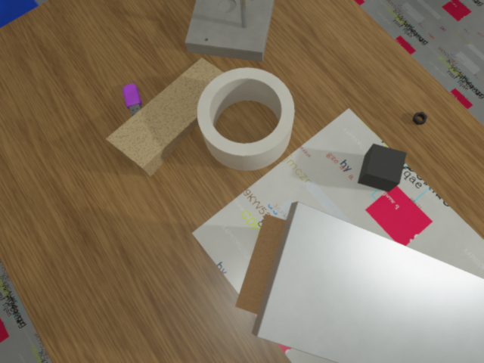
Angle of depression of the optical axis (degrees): 73
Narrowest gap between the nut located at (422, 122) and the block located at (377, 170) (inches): 2
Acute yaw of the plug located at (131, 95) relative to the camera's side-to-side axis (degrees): 72
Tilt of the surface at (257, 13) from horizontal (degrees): 0
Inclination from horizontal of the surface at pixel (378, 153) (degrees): 0
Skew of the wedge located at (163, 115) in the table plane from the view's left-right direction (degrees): 51
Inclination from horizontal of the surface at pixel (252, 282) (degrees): 0
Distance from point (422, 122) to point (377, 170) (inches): 4
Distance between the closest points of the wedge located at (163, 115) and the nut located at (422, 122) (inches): 8
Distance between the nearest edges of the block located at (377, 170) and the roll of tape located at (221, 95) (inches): 3
